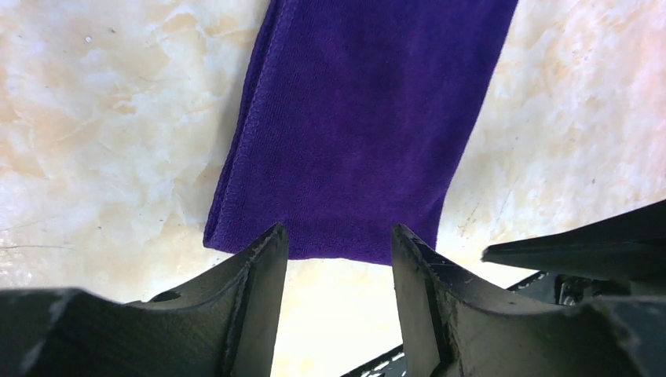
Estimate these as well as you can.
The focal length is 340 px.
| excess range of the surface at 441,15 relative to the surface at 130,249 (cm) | 3.4 |
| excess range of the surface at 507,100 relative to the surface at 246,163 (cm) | 9.7 |
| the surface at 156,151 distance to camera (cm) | 15.9 |
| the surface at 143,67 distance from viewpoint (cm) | 14.8 |
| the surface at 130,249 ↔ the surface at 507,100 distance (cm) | 27.6 |
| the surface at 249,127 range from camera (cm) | 16.5 |
